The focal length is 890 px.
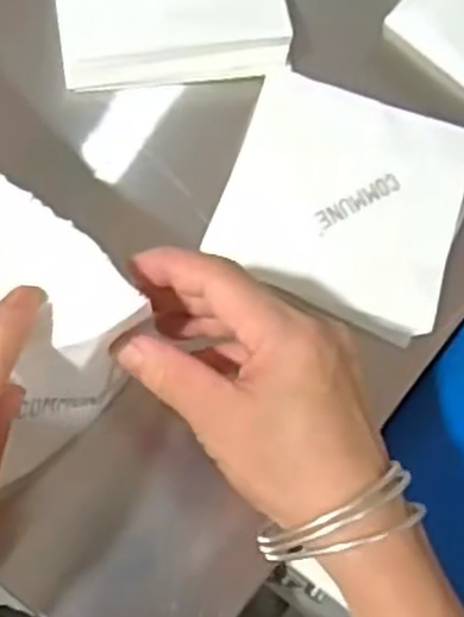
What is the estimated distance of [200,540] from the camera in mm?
436

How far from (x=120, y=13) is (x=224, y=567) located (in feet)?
0.955

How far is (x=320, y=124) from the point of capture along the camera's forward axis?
49.0 centimetres

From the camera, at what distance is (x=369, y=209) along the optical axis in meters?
0.474

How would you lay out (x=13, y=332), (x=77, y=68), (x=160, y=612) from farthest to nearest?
(x=77, y=68)
(x=160, y=612)
(x=13, y=332)

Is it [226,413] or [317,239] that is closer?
[226,413]

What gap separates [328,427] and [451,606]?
8.3 cm

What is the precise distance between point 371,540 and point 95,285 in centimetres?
14.1

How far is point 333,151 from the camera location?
485mm

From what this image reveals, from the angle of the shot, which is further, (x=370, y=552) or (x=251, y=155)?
(x=251, y=155)

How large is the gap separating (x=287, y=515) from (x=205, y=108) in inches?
9.60

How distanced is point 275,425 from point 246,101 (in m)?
0.221

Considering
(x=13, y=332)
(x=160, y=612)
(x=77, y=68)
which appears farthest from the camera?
(x=77, y=68)

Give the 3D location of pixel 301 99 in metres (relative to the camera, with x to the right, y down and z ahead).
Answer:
(0.036, -0.109, 0.493)

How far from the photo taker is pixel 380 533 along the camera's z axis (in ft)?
1.072

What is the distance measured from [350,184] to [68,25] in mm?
168

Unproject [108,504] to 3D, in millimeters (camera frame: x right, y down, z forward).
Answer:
(-72, 114, 507)

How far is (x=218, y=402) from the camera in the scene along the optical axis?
0.344 metres

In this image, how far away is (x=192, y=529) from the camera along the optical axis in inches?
17.19

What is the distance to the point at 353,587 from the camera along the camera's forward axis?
32.8 cm

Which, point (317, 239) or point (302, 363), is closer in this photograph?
point (302, 363)

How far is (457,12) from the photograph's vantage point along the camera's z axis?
0.525 m

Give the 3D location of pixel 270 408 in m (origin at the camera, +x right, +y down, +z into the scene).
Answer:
(0.014, 0.037, 0.330)
